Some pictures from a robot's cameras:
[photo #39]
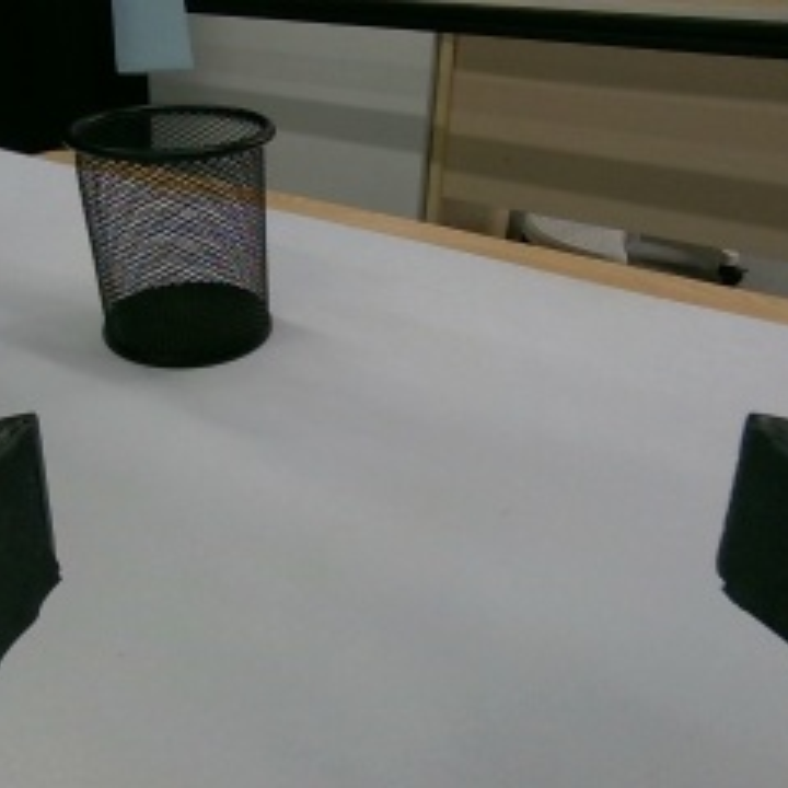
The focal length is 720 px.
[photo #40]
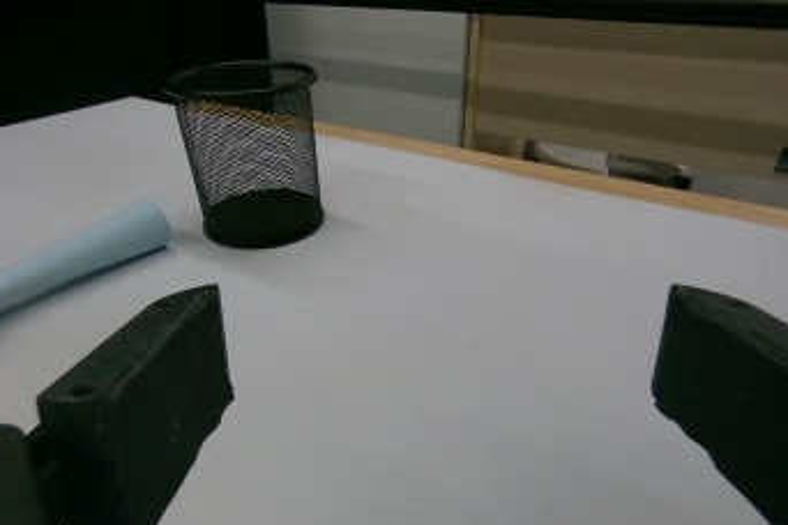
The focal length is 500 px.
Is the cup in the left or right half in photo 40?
Left.
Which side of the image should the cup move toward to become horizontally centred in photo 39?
Right.
